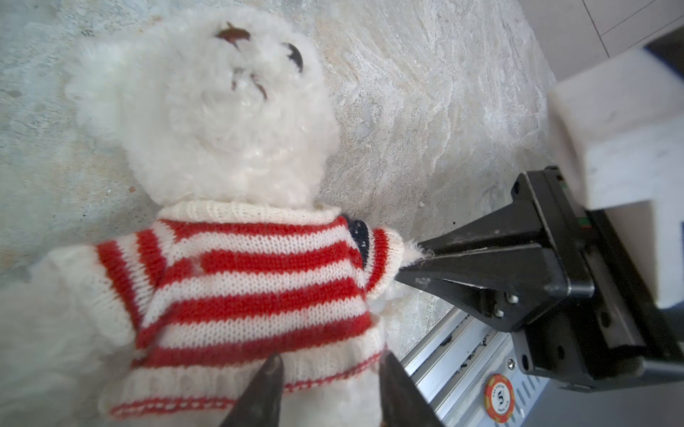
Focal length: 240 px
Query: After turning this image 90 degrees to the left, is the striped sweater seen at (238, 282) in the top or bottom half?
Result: bottom
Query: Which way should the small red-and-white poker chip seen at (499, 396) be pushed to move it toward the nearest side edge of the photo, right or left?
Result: right
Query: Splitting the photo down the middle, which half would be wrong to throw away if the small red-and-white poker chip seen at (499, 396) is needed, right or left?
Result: right
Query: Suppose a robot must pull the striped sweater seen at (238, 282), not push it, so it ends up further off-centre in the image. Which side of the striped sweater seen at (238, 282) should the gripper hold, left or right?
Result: left
